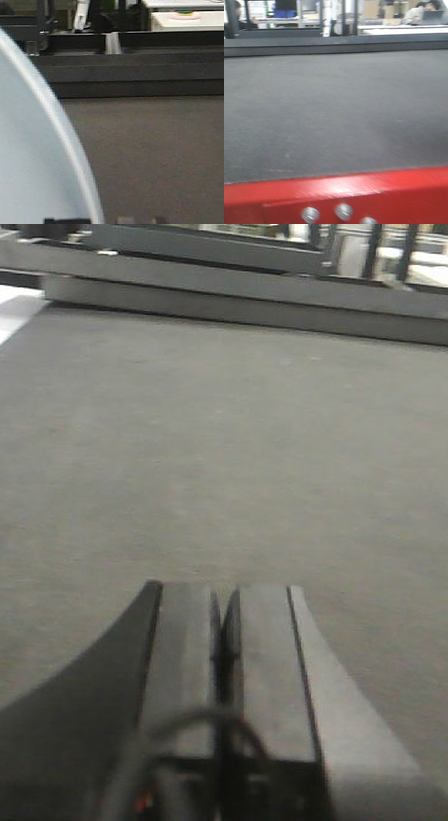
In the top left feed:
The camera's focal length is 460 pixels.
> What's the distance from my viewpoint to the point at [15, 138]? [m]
0.132m
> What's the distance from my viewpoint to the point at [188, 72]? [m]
1.125m
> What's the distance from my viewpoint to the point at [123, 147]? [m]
0.876m
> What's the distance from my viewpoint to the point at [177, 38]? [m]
2.020m
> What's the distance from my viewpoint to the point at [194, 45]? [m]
2.016m
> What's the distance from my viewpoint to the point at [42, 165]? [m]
0.131m
